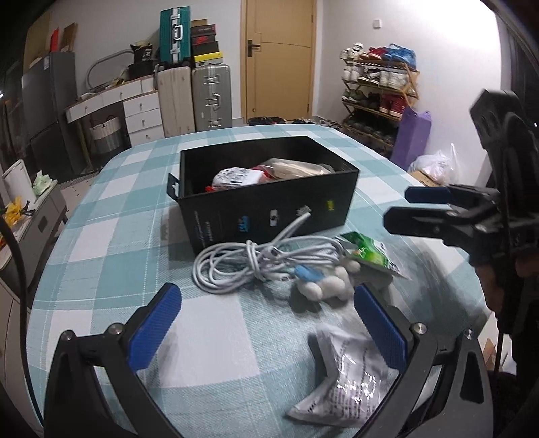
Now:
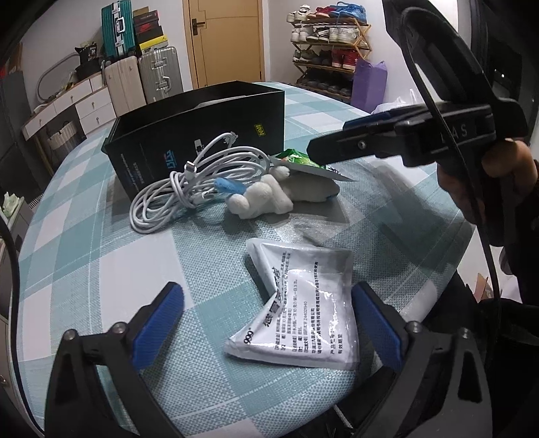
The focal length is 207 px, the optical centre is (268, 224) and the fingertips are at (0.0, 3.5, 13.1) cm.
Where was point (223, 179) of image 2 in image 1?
[303, 267]
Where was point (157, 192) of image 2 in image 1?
[227, 255]
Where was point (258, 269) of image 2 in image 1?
[322, 352]
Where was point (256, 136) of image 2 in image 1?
[326, 210]
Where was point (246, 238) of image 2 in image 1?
[311, 318]
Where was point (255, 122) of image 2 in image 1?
[328, 198]
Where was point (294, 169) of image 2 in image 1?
[364, 264]
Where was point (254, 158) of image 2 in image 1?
[332, 249]
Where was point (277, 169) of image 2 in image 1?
[350, 263]
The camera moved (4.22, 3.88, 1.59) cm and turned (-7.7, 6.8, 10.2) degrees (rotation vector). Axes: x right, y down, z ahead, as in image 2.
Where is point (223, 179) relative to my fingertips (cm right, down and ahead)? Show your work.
Same point in image 1: (303, 267)
Lens distortion: small
With the camera's turn undone = (303, 267) rotated by (7.7, -6.8, -10.2) degrees = (282, 234)
Disparity in x = 282 - 223 = 59 px
Pixels from centre = 282 - 268 = 14 px
Depth = (focal length · move right - pixels from centre · move ahead) / disparity = (207 · 4.22 - 14 · 1.59) / 59 = (873.54 - 22.26) / 59 = 851.28 / 59 = 14.4 cm
Right of the camera = (x - centre x) · depth / focal length = (223 - 268) · 14.4 / 207 = -3.1 cm
Down from the camera = (y - centre y) · depth / focal length = (179 - 224) · 14.4 / 207 = -3.1 cm
Offset = (right, down, depth) - fingertips = (-3.1, -3.1, 14.4) - (0.0, 3.5, 13.1) = (-3.1, -6.6, 1.3) cm
Between the fingers? no
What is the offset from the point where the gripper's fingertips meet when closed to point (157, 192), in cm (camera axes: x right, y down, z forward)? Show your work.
Same point in image 1: (227, 255)
Lens distortion: too large to triangulate
Estimated depth ≈ 15.8 cm
Right of the camera ≈ -9.5 cm
Down from the camera ≈ -2.7 cm
Offset = (right, down, depth) - fingertips = (-9.5, -2.7, 15.8) - (0.0, 3.5, 13.1) = (-9.5, -6.2, 2.7) cm
Between the fingers? no
